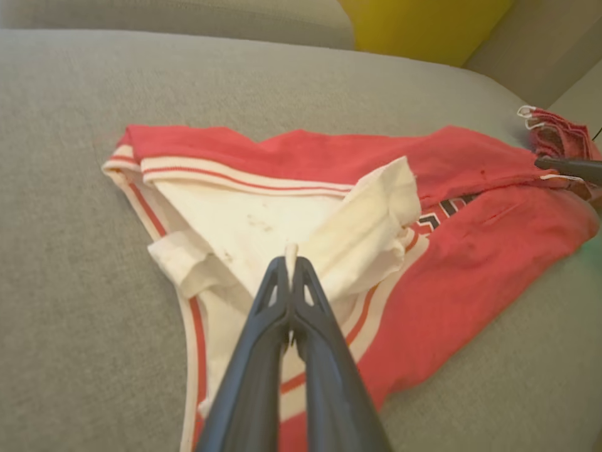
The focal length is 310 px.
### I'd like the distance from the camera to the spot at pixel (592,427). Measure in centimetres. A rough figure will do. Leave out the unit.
23

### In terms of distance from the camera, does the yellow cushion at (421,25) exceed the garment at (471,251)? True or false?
true

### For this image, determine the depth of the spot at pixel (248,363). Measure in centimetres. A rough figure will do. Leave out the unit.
6

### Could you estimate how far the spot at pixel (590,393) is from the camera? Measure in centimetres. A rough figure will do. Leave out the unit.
24

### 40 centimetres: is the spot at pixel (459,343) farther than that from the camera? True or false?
false

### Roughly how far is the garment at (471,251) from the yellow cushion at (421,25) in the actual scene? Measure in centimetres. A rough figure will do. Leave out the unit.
60

